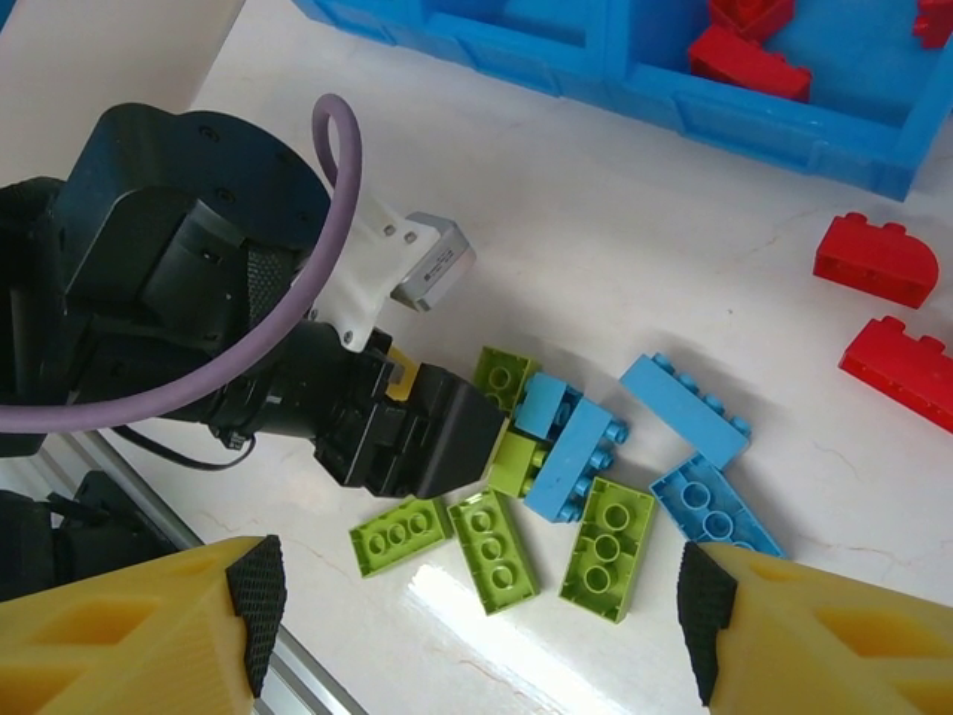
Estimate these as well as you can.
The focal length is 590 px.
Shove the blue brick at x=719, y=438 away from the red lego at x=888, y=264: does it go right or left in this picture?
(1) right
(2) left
(2) left

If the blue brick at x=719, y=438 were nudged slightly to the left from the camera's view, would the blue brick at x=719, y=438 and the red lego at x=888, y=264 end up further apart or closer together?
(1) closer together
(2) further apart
(2) further apart

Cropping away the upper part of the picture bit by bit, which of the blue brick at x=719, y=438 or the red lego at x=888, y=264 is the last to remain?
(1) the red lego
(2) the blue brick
(2) the blue brick

